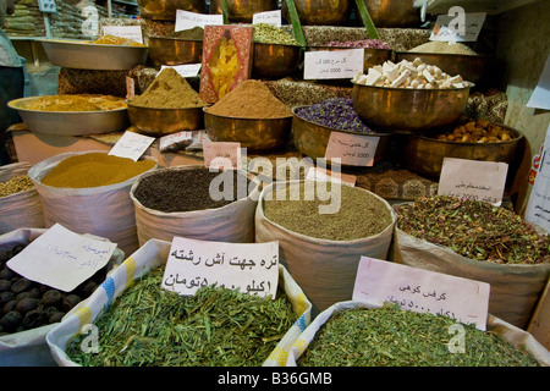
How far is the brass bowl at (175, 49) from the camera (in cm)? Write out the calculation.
Edge pixels: (148, 51), (202, 52)
Actual size ≈ 29.6 cm
Size in the image = √((202 - 148)² + (52 - 51)²) = 54 px
Focal length ≈ 340 px
Depth = focal length · actual size / size in the image = 340 · 29.6 / 54 = 186.4 cm
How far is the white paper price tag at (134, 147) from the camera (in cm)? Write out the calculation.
Edge pixels: (108, 154), (154, 139)
Actual size ≈ 23.7 cm
Size in the image = √((154 - 108)² + (154 - 139)²) = 48 px
Depth = focal length · actual size / size in the image = 340 · 23.7 / 48 = 167.9 cm
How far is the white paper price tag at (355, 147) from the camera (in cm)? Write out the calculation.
Edge pixels: (326, 146), (375, 152)
Actual size ≈ 17.5 cm
Size in the image = √((375 - 326)² + (152 - 146)²) = 49 px
Depth = focal length · actual size / size in the image = 340 · 17.5 / 49 = 121.4 cm
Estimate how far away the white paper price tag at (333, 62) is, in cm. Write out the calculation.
Edge pixels: (303, 66), (364, 63)
Actual size ≈ 27.4 cm
Size in the image = √((364 - 303)² + (66 - 63)²) = 61 px
Depth = focal length · actual size / size in the image = 340 · 27.4 / 61 = 152.7 cm
